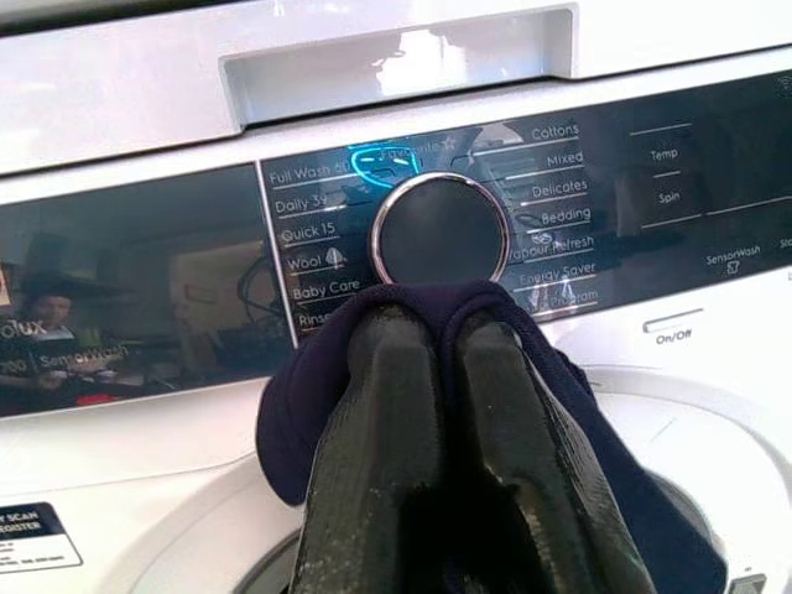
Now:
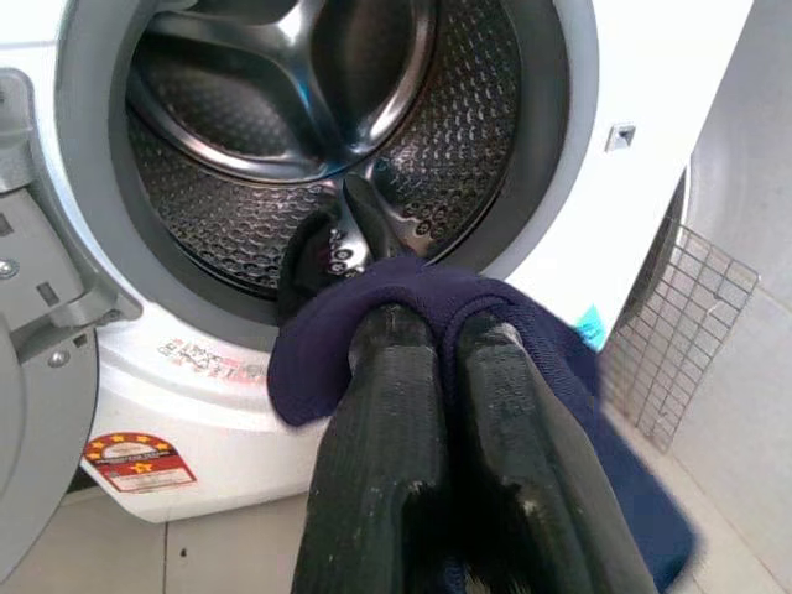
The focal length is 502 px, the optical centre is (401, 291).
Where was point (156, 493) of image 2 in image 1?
out of view
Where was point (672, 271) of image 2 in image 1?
out of view
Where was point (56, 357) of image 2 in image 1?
out of view
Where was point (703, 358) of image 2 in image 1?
out of view
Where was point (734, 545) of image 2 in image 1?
out of view
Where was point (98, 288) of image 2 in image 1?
out of view
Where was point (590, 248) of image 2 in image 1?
out of view
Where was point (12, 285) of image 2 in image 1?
out of view
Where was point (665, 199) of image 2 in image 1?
out of view
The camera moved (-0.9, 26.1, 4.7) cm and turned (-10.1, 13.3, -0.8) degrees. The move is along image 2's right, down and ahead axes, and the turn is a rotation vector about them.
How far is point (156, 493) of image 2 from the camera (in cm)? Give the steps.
In image 1: out of view, so can't triangulate
Depth ~ 47.9 cm
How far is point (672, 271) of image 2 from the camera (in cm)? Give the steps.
In image 1: out of view, so can't triangulate
Depth ~ 58.4 cm
